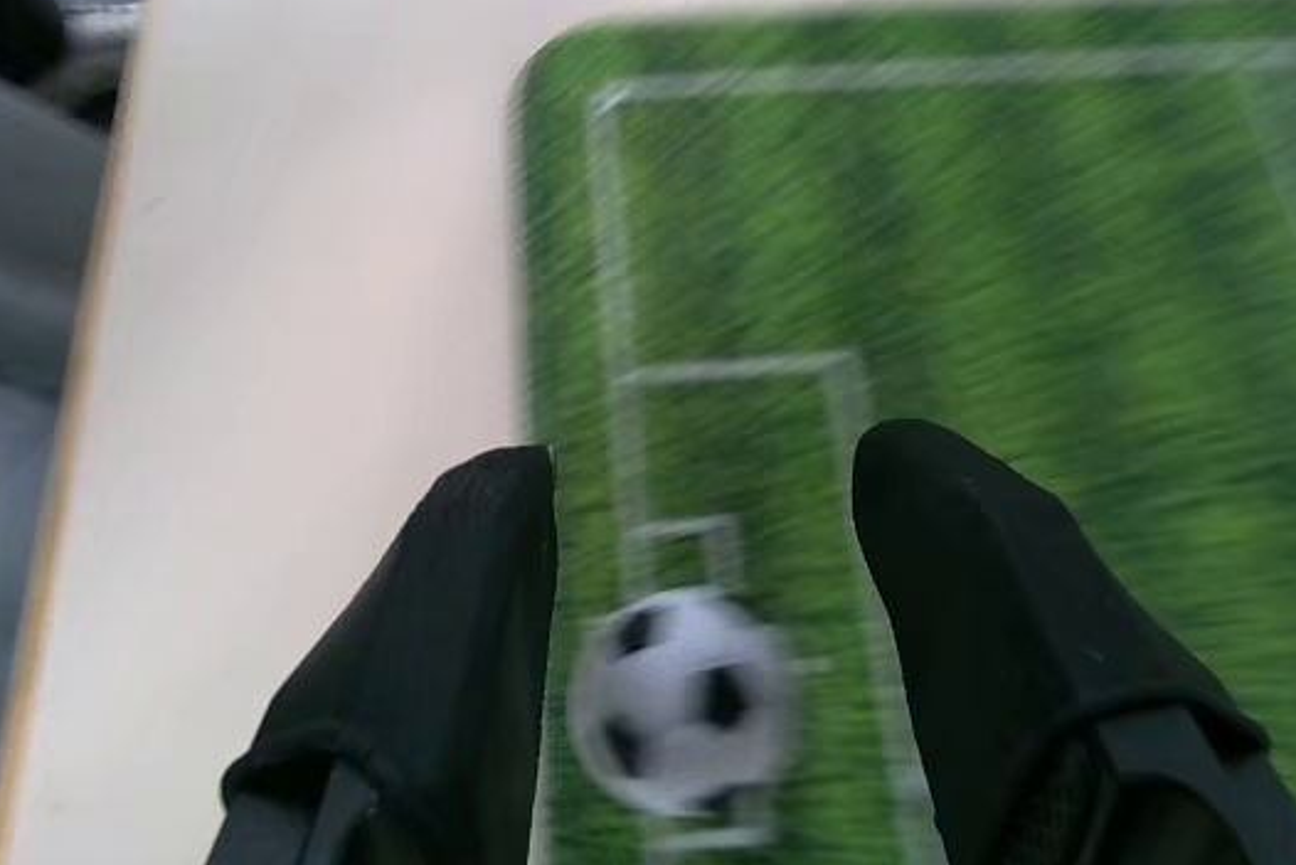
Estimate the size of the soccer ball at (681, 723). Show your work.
Physical size ≈ 2.6 cm
Opposite edges: (681, 590), (681, 816)
Size in the image = 816 - 590 = 226 px
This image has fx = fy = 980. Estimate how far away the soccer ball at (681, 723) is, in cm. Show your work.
Depth = focal length * physical size / size in the image = 980 * 2.6 / 226 = 11.3 cm
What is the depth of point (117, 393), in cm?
13.3
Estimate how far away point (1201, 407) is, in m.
0.132
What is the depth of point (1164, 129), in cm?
15.0
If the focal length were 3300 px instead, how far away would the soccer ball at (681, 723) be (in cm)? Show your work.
Depth = focal length * physical size / size in the image = 3300 * 2.6 / 226 = 38.0 cm
